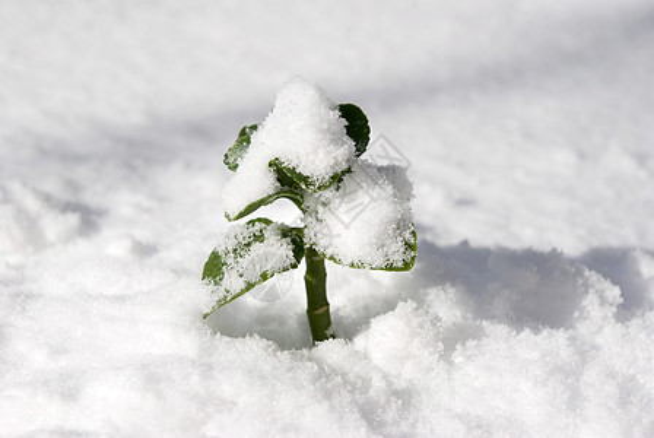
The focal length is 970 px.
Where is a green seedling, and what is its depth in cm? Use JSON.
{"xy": [297, 244], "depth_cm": 45.5}
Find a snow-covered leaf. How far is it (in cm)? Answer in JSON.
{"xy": [364, 219], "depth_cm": 43.9}
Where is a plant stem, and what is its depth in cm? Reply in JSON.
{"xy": [317, 297], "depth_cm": 47.7}
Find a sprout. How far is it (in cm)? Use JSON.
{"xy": [323, 202], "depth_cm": 45.4}
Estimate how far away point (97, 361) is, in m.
0.448
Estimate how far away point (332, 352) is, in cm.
46.3
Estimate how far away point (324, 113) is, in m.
0.445
